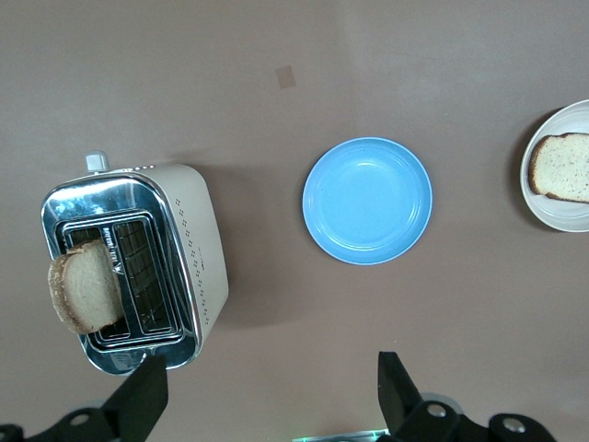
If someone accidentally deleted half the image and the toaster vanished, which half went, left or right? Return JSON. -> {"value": "left"}
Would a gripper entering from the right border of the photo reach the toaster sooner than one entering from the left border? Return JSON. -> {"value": "no"}
